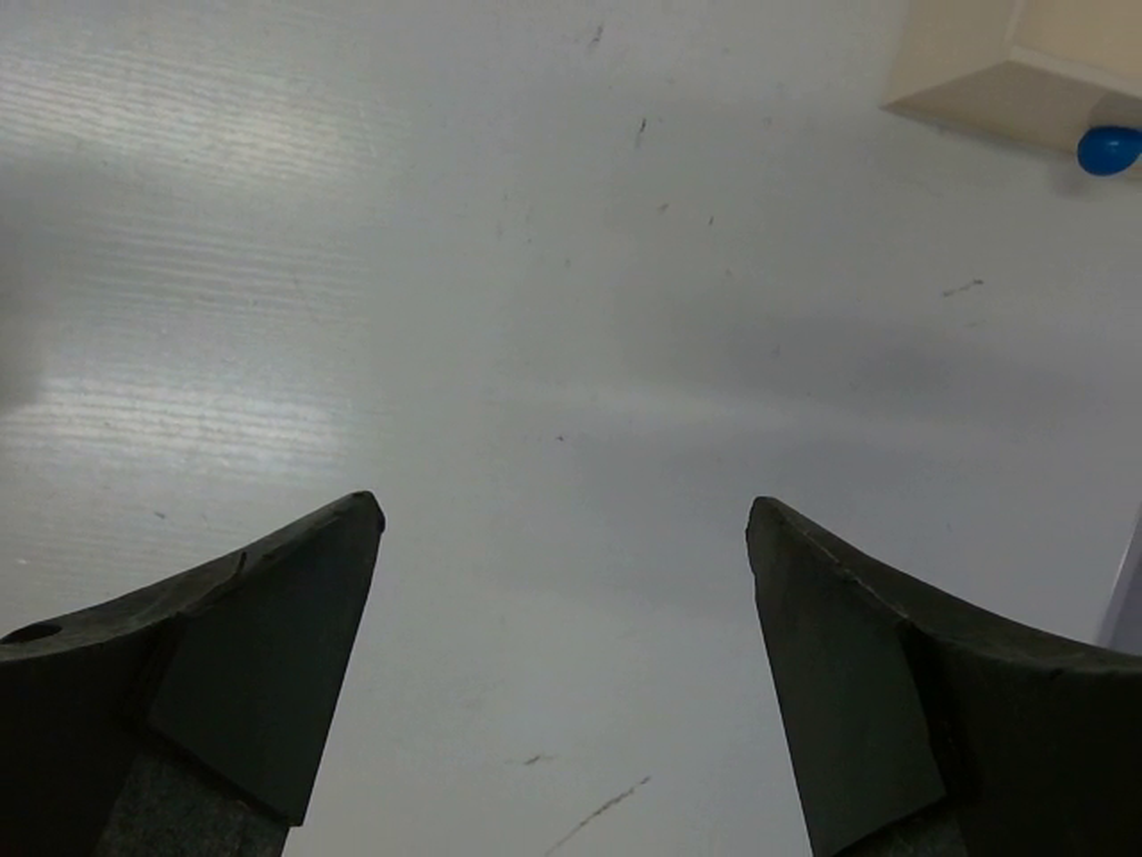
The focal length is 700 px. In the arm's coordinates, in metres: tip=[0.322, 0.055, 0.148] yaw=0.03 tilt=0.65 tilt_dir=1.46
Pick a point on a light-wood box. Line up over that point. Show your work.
Light-wood box: pixel (1037, 72)
Spot straight below the gripper: (539, 392)
Error right in the picture ≈ 0.147 m
Error up in the picture ≈ 0.107 m
Picture right, in the arm's axes = (cos(yaw), sin(yaw)) = (cos(0.03), sin(0.03)) = (1.000, 0.030)
Picture up, in the arm's axes = (-sin(yaw), cos(yaw)) = (-0.030, 1.000)
Move = error right · picture right + error up · picture up = 0.147 · (1.000, 0.030) + 0.107 · (-0.030, 1.000) = (0.144, 0.111) m
New position = tip + move = (0.322, 0.055) + (0.144, 0.111) = (0.466, 0.166) m
Distance to move = √(0.144² + 0.111²) = 0.182 m
Lined up before moving (within 0.02 m)? 0.182 ≥ 0.02, so no
